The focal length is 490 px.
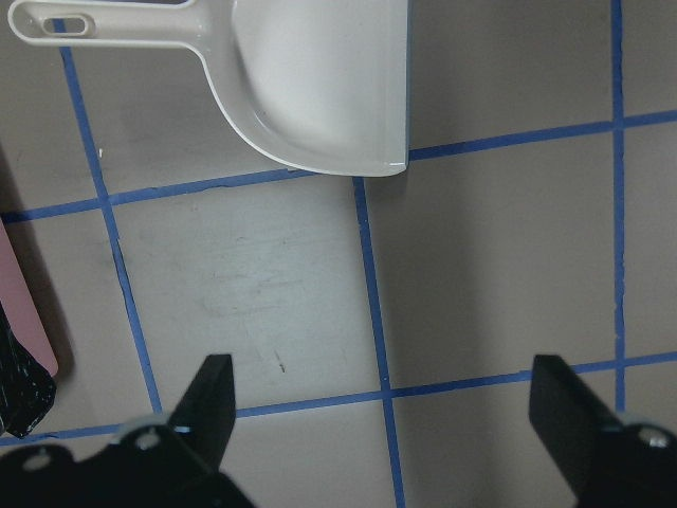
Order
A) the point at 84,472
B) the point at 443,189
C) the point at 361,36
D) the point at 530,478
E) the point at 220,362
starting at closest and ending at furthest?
the point at 84,472 < the point at 220,362 < the point at 361,36 < the point at 443,189 < the point at 530,478

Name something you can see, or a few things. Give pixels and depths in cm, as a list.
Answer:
- dustpan (317, 85): 42.8 cm

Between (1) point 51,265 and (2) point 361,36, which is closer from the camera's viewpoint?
(2) point 361,36

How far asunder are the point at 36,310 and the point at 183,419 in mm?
456

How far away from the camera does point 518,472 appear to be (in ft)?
1.635

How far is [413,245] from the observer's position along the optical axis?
0.469 m

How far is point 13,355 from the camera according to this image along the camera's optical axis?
420 millimetres

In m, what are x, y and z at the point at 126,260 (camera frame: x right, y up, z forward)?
(-0.211, -0.008, 0.476)

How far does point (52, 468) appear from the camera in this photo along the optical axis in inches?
3.56

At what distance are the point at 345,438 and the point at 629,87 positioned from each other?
43.1 cm

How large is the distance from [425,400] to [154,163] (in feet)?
1.153

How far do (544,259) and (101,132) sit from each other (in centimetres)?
43.8

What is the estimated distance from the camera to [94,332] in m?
0.487

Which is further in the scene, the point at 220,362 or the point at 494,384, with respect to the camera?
the point at 494,384

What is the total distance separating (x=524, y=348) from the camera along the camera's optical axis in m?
0.481

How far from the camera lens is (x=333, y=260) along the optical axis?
1.553 ft

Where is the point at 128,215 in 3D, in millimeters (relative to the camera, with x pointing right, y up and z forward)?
(-207, 36, 471)

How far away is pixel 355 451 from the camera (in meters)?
0.498
